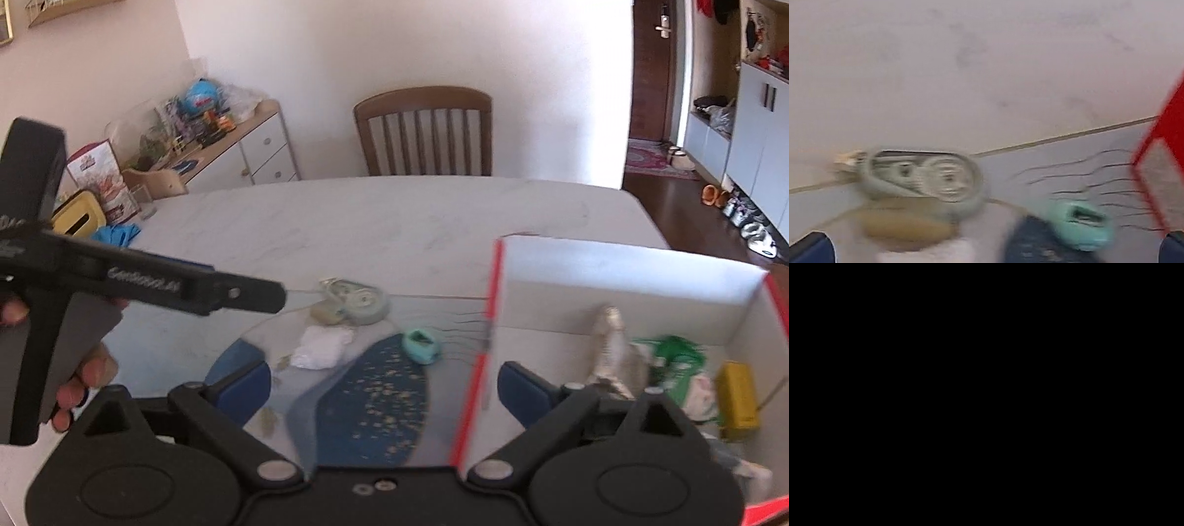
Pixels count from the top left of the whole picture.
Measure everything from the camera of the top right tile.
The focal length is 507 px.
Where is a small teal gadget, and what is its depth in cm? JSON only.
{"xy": [1080, 224], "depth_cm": 30.6}
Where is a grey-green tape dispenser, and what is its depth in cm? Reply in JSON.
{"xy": [926, 175], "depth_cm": 31.2}
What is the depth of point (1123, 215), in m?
0.341
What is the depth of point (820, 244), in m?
0.125
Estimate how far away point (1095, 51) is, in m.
0.461
